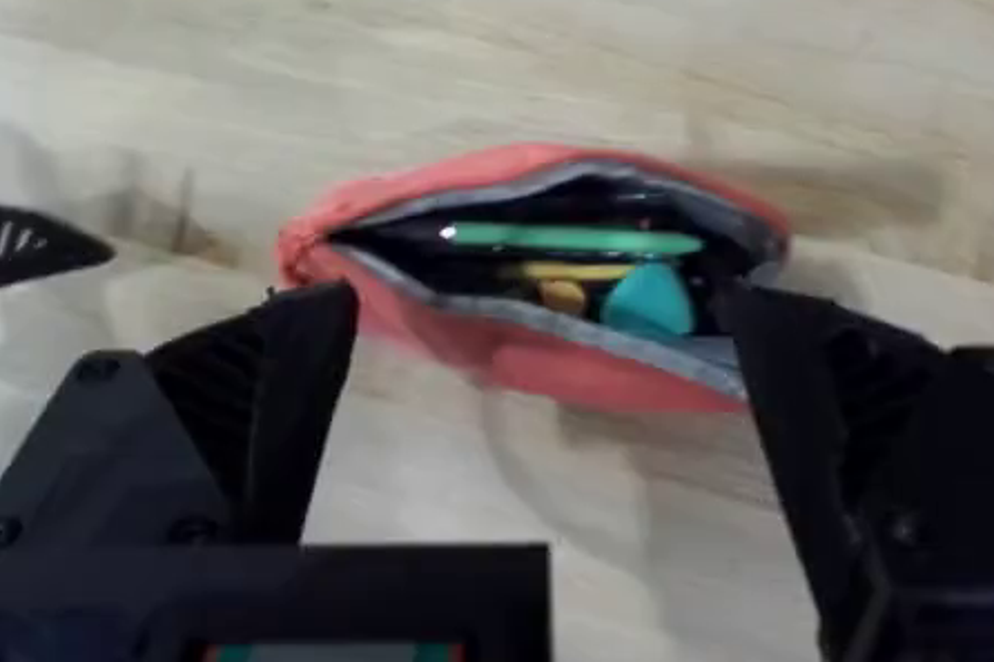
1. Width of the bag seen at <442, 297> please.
It measures about 10.5 cm.
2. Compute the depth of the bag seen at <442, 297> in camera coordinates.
It's roughly 32.6 cm from the lens.
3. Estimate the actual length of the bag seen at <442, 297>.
Roughly 18.0 cm.
